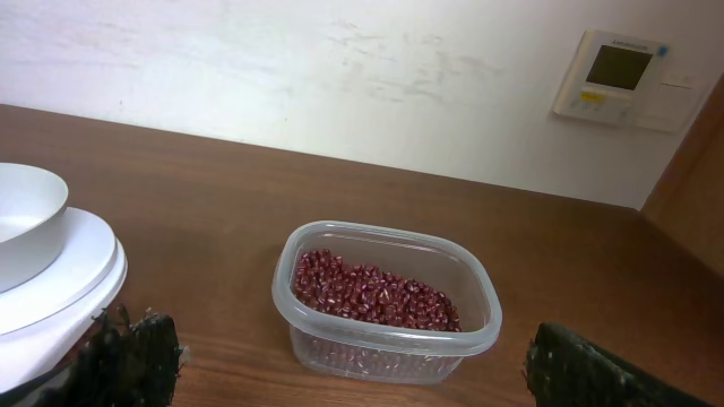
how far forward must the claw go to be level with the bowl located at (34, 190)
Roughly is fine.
191 mm
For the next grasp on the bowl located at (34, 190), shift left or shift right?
left
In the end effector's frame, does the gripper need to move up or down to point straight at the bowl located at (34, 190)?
down
